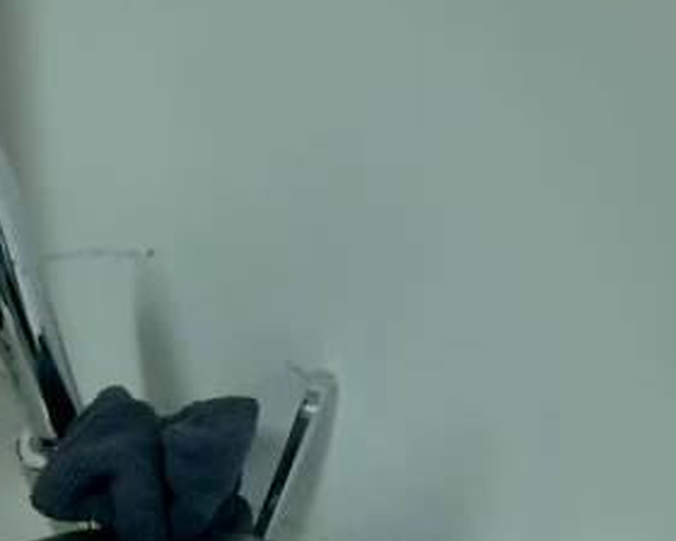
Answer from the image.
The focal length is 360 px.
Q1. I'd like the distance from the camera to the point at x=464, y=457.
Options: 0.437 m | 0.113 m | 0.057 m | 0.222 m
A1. 0.113 m

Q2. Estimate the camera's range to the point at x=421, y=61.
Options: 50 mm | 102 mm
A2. 102 mm

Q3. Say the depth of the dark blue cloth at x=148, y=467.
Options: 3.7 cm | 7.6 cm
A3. 7.6 cm

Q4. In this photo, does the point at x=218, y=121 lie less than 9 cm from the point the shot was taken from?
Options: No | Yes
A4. No

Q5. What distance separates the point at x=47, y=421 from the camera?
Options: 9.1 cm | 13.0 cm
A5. 9.1 cm

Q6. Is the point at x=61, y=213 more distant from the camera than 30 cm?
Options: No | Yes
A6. No

